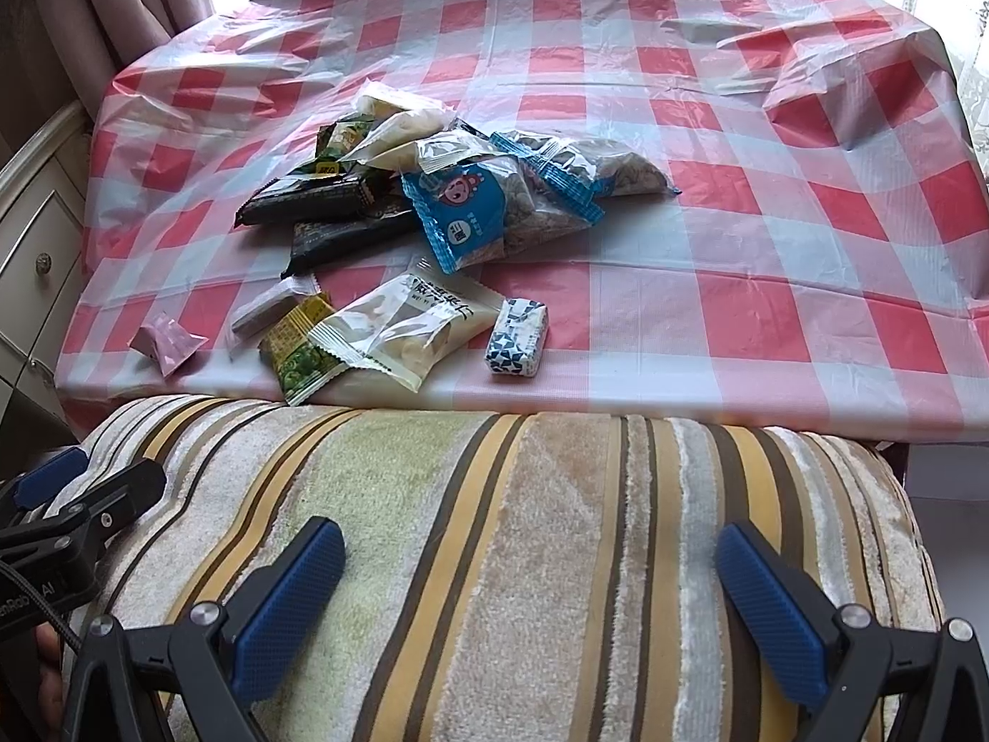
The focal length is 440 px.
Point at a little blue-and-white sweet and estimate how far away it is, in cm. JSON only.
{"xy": [518, 338], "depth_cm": 18.3}
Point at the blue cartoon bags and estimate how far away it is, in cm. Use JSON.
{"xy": [461, 217], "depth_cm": 19.5}
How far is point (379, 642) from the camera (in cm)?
8.8
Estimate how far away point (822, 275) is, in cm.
20.9
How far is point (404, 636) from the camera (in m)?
0.090
